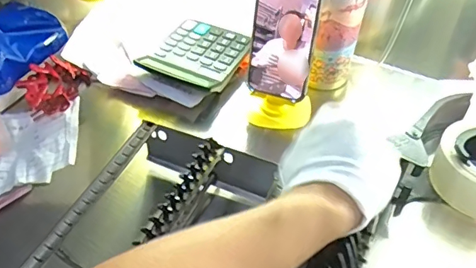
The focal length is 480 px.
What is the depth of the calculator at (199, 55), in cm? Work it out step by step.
Endpoints: (134, 59), (222, 90)
Real size ≈ 12.8 cm
Size in pixels = sqrt((222 - 134)^2 + (90 - 59)^2) = 93 px
Distance = focal length * real size / size in pixels = 480 * 12.8 / 93 = 66.1 cm
